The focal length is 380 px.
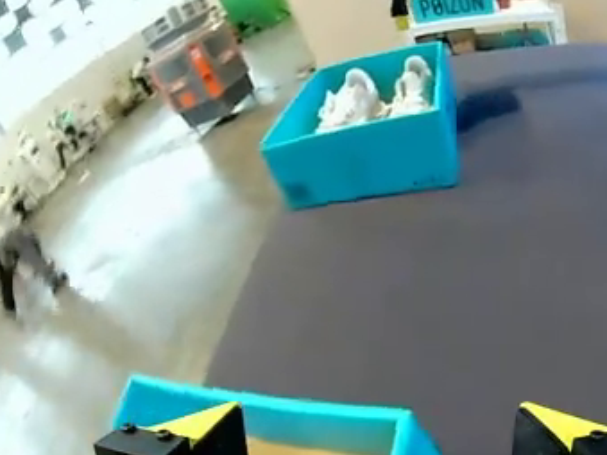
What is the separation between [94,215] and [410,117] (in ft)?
15.174

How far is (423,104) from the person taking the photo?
61.5 cm

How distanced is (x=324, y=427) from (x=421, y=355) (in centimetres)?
16.4

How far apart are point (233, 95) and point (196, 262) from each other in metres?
2.593

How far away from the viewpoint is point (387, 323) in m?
0.435

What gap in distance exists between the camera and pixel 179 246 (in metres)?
2.549

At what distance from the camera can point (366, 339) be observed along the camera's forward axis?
1.417 feet

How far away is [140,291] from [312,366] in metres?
2.263

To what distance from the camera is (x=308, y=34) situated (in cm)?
260.1

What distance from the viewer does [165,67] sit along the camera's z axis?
380.1 cm

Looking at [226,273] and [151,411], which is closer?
[151,411]

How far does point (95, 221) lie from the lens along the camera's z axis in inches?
158.89

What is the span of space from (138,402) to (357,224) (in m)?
0.408

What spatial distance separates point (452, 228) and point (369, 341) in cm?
20.1

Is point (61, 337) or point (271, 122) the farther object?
point (271, 122)

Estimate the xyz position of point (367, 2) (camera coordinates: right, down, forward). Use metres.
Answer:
(0.358, -1.554, 2.251)

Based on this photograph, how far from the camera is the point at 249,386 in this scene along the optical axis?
0.457 meters

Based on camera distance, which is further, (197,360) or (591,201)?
(197,360)

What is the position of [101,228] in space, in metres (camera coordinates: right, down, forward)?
(-2.246, -0.045, 3.751)

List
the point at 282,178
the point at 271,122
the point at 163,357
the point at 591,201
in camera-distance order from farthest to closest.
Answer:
the point at 271,122 > the point at 163,357 > the point at 282,178 > the point at 591,201

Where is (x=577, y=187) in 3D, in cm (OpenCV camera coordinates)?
(39.4, -7.0, 44.7)

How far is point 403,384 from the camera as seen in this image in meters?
0.367

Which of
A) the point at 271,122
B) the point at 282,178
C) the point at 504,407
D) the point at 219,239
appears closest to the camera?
the point at 504,407
